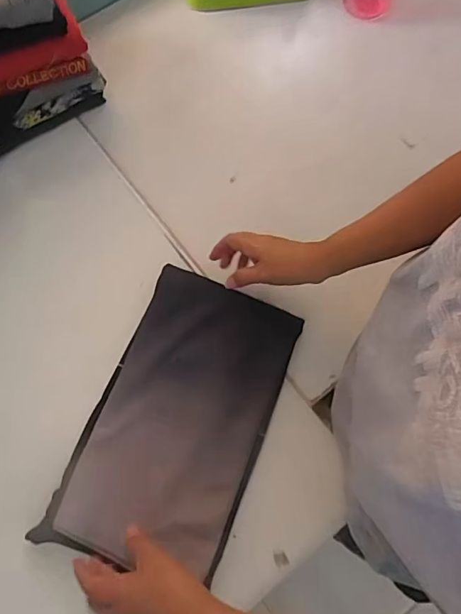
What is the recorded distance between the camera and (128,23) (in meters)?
0.68

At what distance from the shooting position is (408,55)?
73.7 centimetres

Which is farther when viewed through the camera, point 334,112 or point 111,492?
point 334,112

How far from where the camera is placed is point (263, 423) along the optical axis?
557mm

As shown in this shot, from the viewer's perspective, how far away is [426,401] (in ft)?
1.06

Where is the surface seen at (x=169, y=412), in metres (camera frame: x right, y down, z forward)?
(-0.069, 0.114, 0.534)

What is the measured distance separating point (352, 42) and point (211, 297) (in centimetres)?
49.7

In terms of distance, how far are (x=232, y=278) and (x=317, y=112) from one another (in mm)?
383

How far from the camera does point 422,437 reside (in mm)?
309

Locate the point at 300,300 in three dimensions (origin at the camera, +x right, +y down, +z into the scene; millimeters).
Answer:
(83, -11, 595)

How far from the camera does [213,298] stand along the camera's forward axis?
1.902ft

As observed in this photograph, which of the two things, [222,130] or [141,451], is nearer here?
[141,451]

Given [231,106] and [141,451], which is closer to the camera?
[141,451]

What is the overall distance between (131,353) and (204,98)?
1.419ft

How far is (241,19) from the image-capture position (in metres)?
0.73

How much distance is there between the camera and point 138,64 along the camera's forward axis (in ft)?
2.24

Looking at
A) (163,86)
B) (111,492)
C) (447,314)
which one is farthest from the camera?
(163,86)

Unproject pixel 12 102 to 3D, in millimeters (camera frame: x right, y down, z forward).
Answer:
(-292, -274, 574)

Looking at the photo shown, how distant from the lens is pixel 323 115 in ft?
2.48

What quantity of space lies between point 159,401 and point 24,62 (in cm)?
46.6

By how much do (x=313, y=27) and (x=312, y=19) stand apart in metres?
0.01

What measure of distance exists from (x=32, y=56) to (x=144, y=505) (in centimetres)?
55.7

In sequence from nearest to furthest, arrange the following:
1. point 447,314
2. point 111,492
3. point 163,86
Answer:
point 447,314
point 111,492
point 163,86
